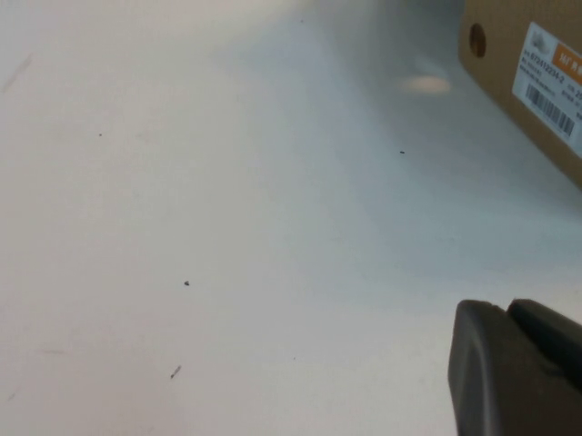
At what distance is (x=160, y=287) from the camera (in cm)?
28.2

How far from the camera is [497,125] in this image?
1.277ft

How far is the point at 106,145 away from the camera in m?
0.376

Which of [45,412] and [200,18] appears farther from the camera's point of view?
[200,18]

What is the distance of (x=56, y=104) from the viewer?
416 mm

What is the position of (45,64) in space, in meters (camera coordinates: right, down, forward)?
(-0.202, -0.139, 0.464)

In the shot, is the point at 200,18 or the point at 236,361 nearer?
the point at 236,361

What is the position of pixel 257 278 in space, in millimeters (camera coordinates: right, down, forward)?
(-16, 25, 286)

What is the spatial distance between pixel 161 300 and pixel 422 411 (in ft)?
0.439

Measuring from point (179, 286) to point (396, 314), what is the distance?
0.110 metres

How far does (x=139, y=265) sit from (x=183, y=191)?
0.065 metres

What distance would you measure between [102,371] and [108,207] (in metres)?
0.114

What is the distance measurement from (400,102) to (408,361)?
0.229 m

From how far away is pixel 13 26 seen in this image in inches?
20.50

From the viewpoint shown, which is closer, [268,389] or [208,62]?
[268,389]

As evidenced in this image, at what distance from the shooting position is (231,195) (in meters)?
0.336

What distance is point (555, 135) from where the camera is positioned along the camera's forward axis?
1.140 feet

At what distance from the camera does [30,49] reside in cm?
48.5

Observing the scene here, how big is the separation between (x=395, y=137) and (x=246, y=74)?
143mm

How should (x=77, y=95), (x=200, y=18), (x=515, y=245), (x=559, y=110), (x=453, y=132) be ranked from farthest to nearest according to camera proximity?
(x=200, y=18), (x=77, y=95), (x=453, y=132), (x=559, y=110), (x=515, y=245)

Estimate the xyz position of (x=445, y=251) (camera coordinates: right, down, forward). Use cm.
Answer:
(8.5, 1.1, 30.0)

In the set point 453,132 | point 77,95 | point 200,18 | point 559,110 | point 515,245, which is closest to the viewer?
point 515,245

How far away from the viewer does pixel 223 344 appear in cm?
25.6
